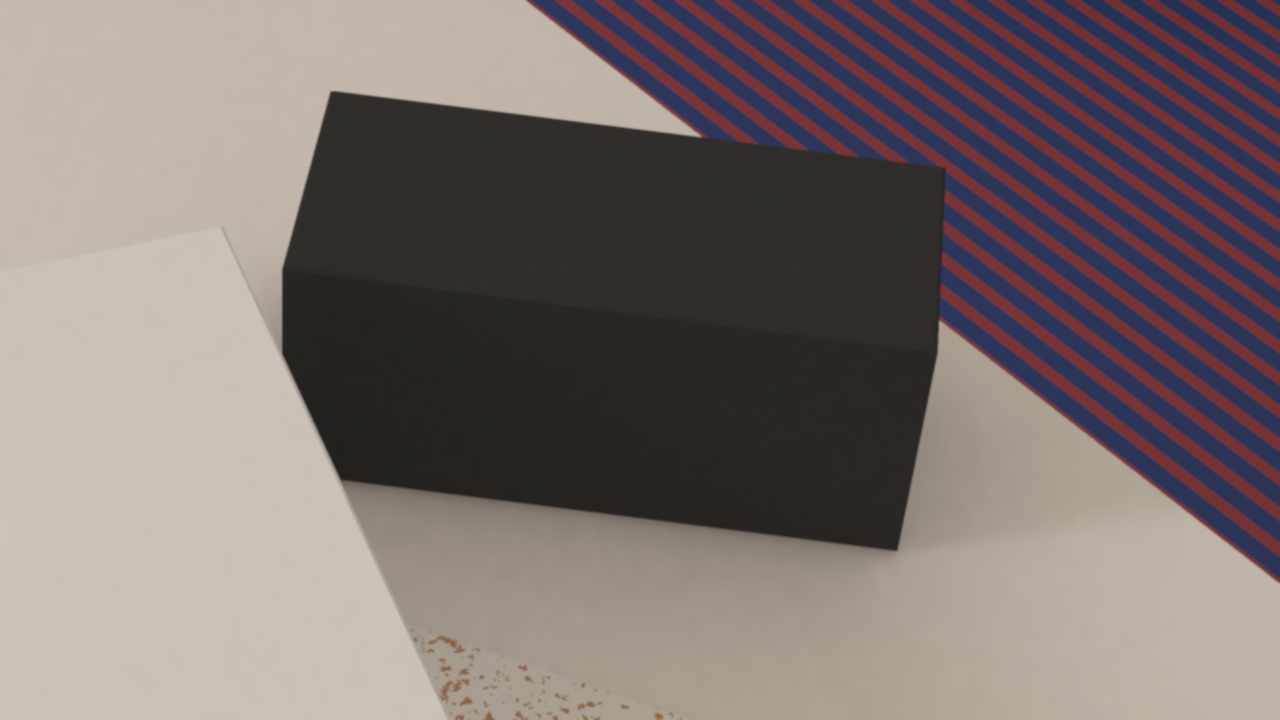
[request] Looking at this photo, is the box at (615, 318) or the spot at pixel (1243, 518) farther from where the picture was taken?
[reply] the spot at pixel (1243, 518)
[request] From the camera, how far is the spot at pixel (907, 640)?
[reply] about 660 mm
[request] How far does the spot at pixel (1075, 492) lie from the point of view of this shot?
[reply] about 695 mm
